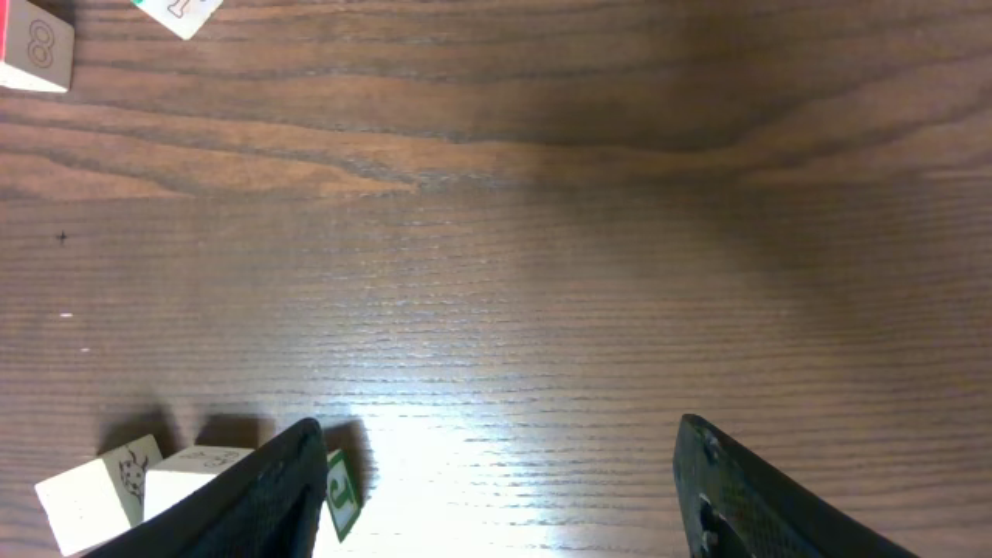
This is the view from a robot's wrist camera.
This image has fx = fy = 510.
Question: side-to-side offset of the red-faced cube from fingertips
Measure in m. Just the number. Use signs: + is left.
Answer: 0.189

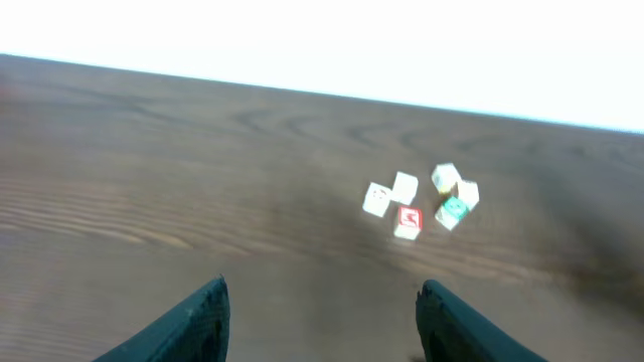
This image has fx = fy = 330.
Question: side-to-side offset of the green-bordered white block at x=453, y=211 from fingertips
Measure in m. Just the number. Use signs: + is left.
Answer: -0.179

